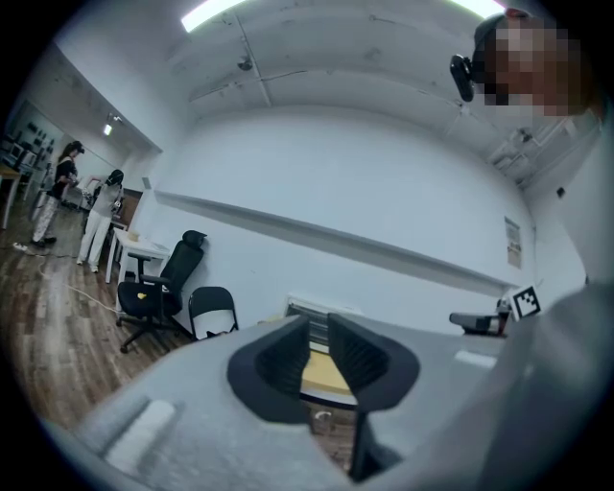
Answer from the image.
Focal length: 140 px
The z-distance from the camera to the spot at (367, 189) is 117.5cm.
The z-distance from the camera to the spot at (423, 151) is 113.5cm.
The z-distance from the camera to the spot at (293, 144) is 137.8cm.
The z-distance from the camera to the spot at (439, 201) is 106.5cm.
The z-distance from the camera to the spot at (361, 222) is 113.3cm.
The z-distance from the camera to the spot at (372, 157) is 122.0cm.
